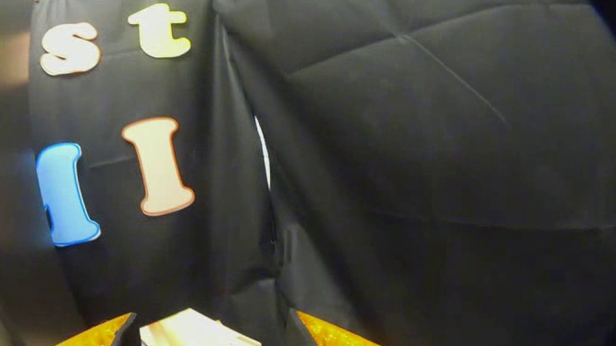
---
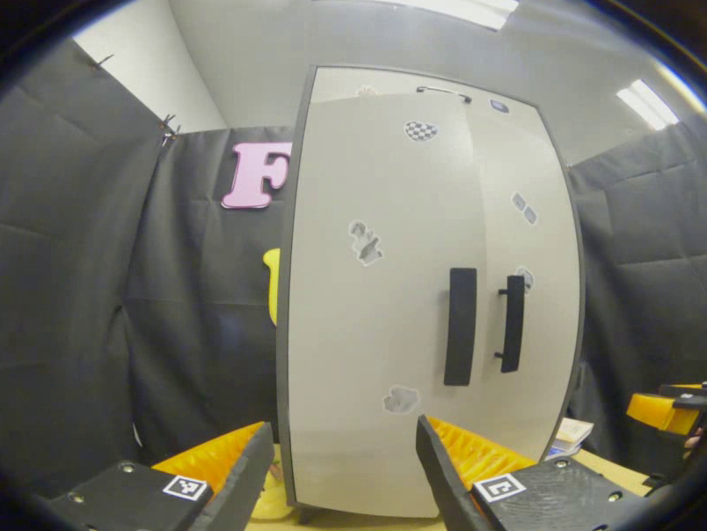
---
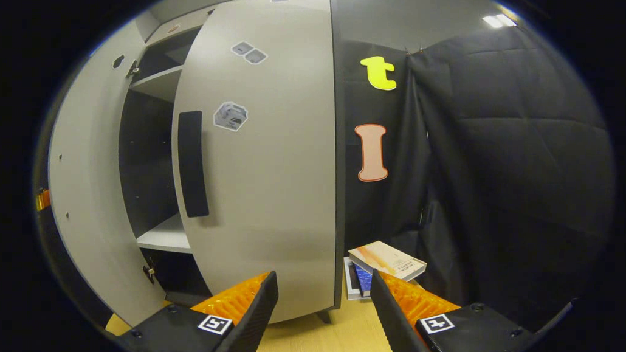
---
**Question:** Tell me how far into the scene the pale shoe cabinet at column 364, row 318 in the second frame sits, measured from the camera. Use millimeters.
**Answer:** About 369mm

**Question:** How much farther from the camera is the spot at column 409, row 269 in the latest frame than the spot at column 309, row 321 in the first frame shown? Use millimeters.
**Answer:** 376mm

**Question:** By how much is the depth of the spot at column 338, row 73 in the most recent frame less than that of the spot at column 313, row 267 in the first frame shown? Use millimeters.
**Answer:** 544mm

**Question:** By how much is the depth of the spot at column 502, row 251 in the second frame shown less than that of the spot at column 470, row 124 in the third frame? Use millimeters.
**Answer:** 179mm

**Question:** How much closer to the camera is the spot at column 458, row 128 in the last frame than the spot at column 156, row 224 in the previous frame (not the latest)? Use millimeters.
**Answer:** 166mm

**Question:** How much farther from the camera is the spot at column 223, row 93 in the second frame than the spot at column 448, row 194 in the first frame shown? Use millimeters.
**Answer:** 1402mm

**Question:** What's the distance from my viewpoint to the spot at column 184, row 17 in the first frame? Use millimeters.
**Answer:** About 868mm

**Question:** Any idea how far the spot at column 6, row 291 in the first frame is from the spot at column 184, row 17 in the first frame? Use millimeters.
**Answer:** About 1071mm

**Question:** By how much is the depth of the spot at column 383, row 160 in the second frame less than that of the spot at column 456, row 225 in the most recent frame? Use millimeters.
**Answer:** 291mm

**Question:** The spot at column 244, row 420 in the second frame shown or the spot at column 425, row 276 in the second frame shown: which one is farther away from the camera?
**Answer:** The spot at column 244, row 420 in the second frame shown

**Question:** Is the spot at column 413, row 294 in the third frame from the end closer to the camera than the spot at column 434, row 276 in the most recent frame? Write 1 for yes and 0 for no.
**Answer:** 1

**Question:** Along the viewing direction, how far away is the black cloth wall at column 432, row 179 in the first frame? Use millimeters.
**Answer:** About 486mm

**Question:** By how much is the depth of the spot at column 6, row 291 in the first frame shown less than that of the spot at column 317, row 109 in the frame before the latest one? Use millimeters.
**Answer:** 258mm

